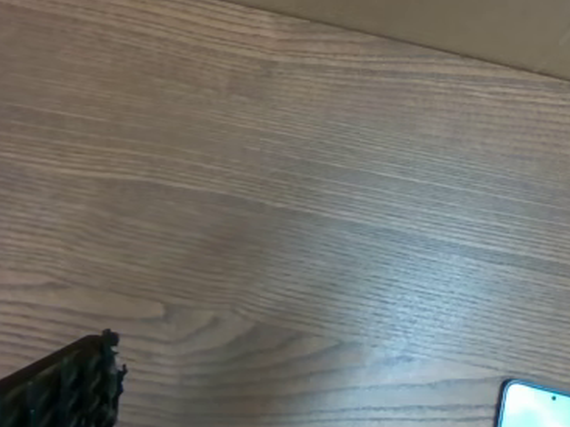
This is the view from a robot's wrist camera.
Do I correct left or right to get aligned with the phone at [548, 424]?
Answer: The answer is right.
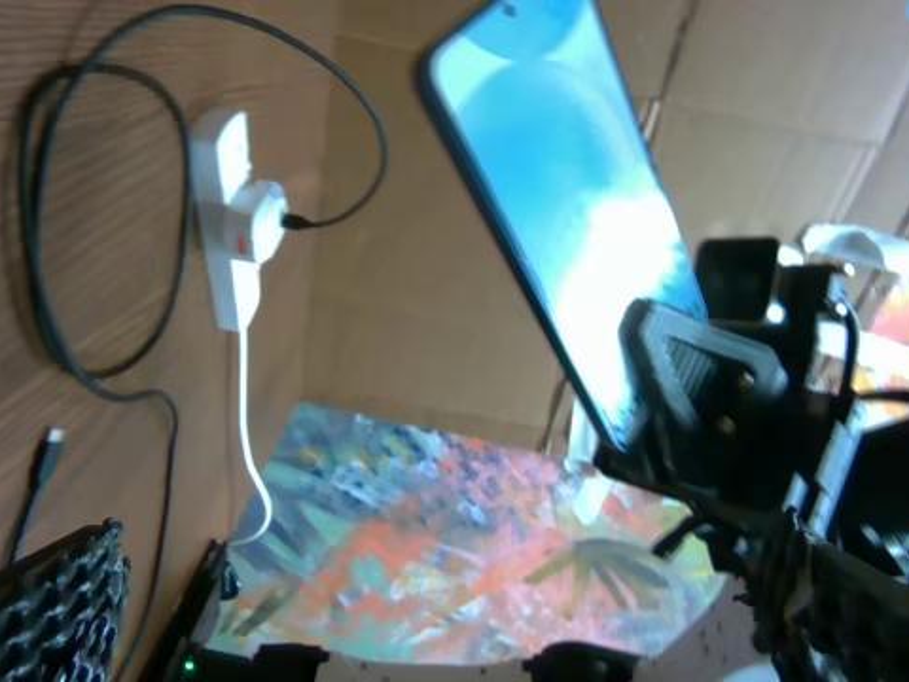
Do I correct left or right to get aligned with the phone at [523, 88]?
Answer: The answer is right.
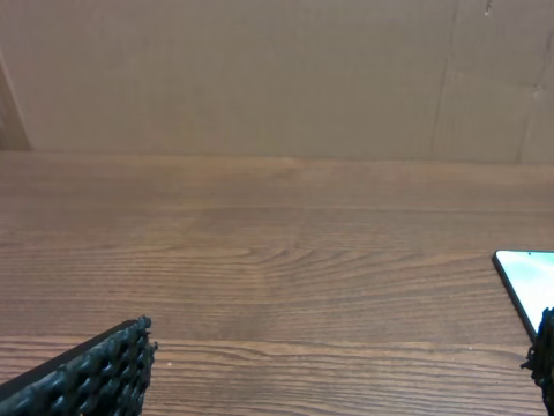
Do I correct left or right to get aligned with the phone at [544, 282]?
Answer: The answer is right.
